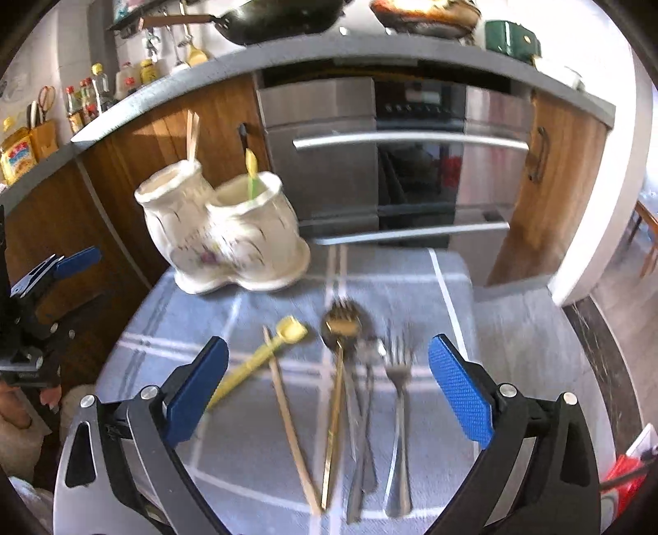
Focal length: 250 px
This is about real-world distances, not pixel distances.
The point at x=298, y=475 lies at a distance from the point at x=228, y=312 of about 7.7 in.
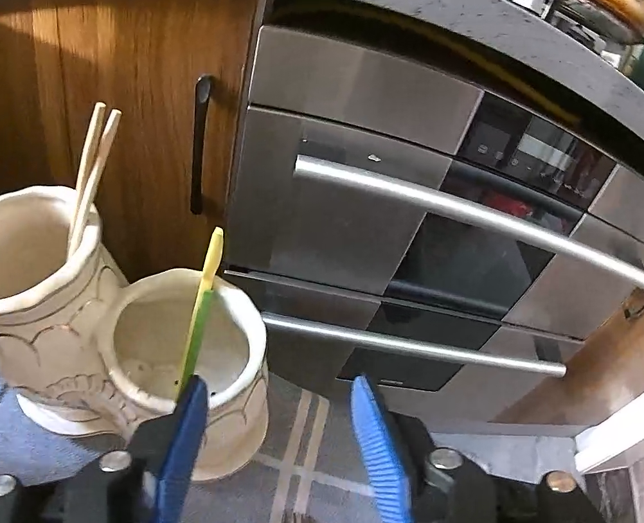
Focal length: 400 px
The point at x=8, y=485 lies at a distance from the point at x=2, y=17 of about 16.3 in.
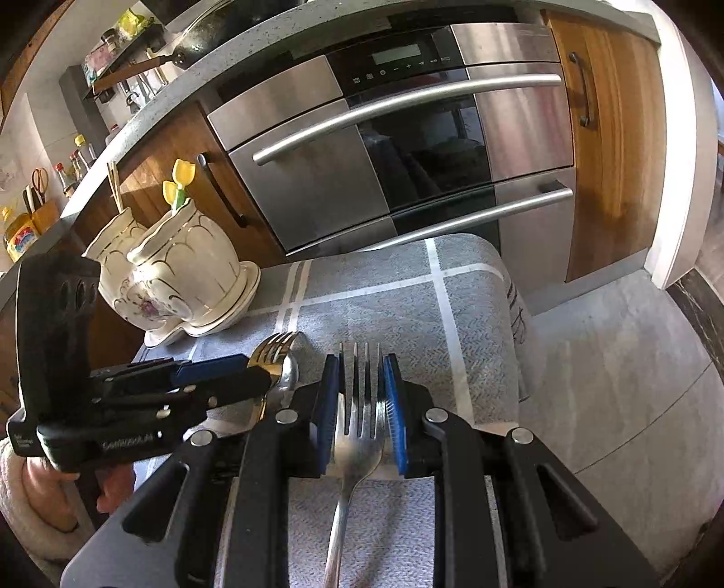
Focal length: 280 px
The point at x=493, y=200 lies at a distance from the point at x=203, y=357 of about 19.4 in.
